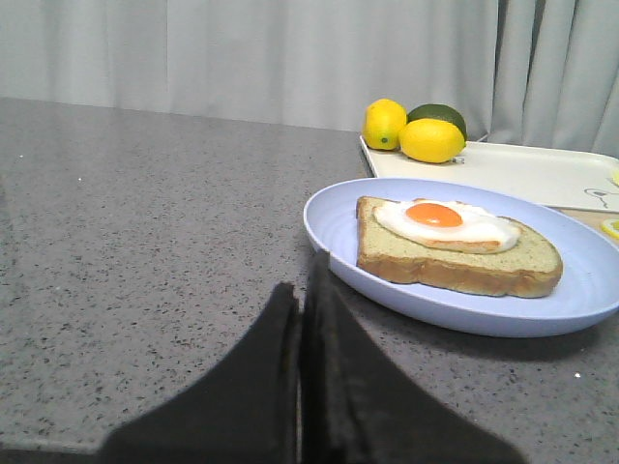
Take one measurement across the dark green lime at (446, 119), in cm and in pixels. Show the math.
Real size ≈ 7.5 cm
Opposite edges: (413, 109), (465, 126)
Apparent size = √((465 - 413)² + (126 - 109)²) = 55 px
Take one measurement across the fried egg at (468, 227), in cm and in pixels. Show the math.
Real size ≈ 10.3 cm
Opposite edges: (375, 215), (519, 234)
Apparent size = √((519 - 375)² + (234 - 215)²) = 145 px
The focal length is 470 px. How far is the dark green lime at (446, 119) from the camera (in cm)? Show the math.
Depth = focal length · real size / apparent size = 470 · 7.5 / 55 = 64.1 cm
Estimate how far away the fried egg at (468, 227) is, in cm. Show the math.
Depth = focal length · real size / apparent size = 470 · 10.3 / 145 = 33.4 cm
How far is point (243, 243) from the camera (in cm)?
36.2
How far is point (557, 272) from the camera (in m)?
0.316
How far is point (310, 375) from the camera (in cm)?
9.9
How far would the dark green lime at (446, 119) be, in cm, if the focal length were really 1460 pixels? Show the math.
Depth = focal length · real size / apparent size = 1460 · 7.5 / 55 = 199.1 cm
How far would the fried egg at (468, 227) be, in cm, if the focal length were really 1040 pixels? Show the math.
Depth = focal length · real size / apparent size = 1040 · 10.3 / 145 = 73.9 cm
